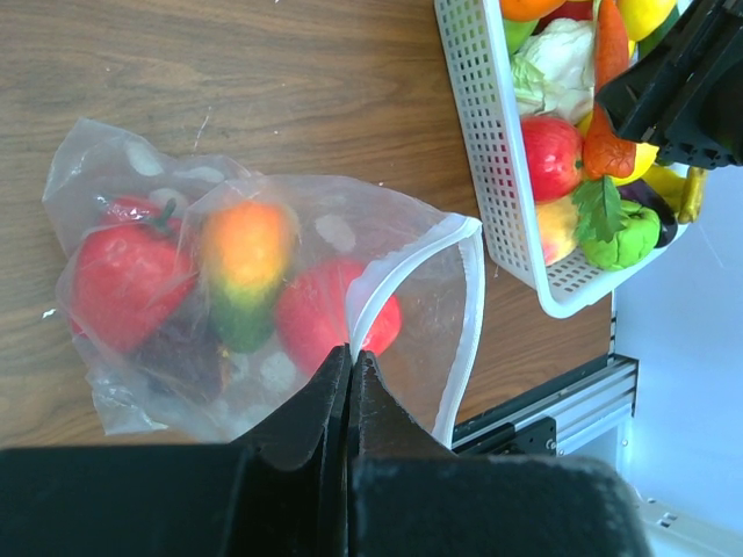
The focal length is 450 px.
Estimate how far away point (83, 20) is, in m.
0.284
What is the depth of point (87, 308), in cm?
26.8
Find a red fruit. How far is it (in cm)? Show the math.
Location: (553, 142)
Edges: (549, 116), (562, 197)
Size in pixels = √((562 − 549)² + (197 − 116)²) = 82 px
Actual size ≈ 7.0 cm
Distance = focal length × actual size ÷ size in pixels = 450 × 7.0 ÷ 82 = 38.4 cm
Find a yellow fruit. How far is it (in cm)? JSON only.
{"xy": [639, 20], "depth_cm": 39.5}
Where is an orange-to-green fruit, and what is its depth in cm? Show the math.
Location: (249, 238)
Edges: (225, 345), (256, 202)
Size in pixels = √((256 − 225)² + (345 − 202)²) = 146 px
Actual size ≈ 8.7 cm
Distance = focal length × actual size ÷ size in pixels = 450 × 8.7 ÷ 146 = 26.8 cm
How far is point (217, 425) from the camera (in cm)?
26.7
